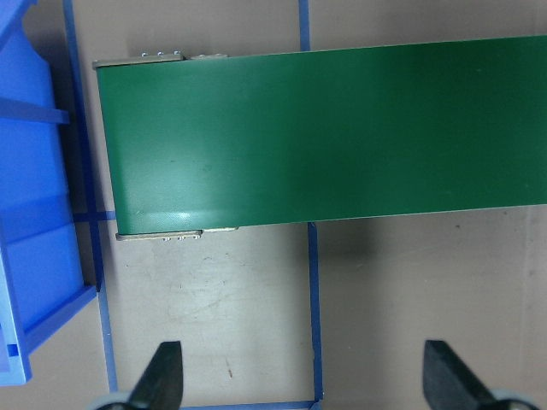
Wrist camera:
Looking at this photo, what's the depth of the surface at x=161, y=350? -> That's 13.6 cm.
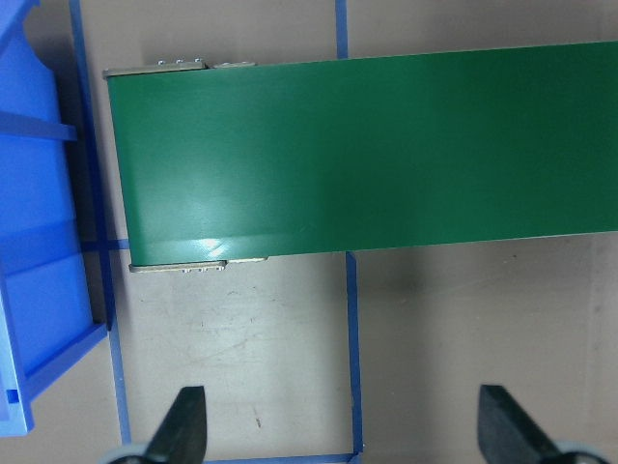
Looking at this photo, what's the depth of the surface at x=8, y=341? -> That's 30.4 cm.
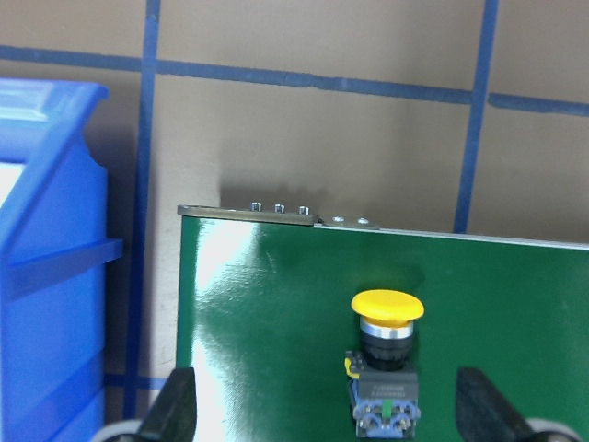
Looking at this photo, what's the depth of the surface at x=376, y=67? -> That's 30.9 cm.
